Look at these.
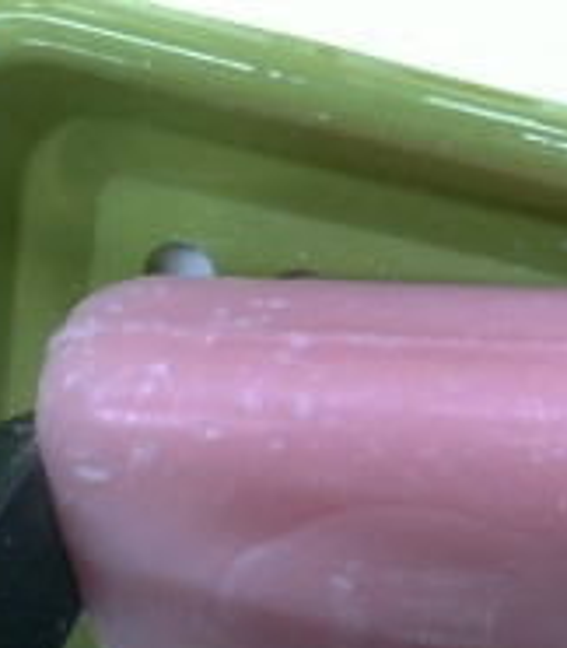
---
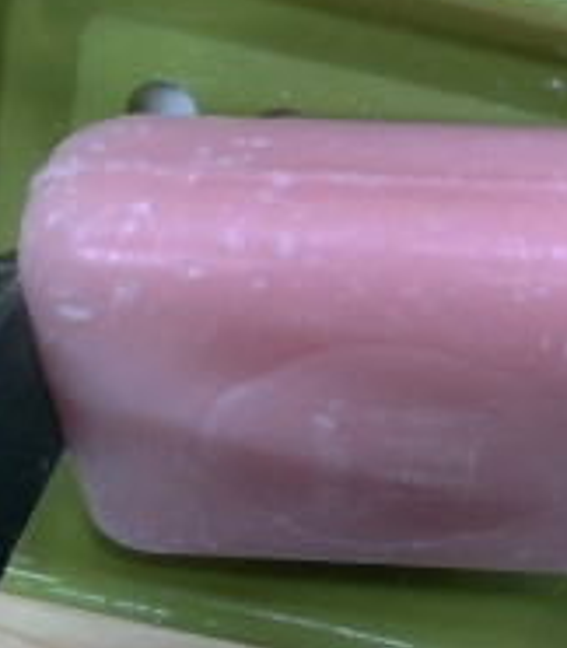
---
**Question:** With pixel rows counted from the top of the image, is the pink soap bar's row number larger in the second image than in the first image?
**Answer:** No

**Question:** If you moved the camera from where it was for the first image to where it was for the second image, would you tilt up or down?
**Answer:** Down

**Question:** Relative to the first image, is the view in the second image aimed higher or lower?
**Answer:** Lower

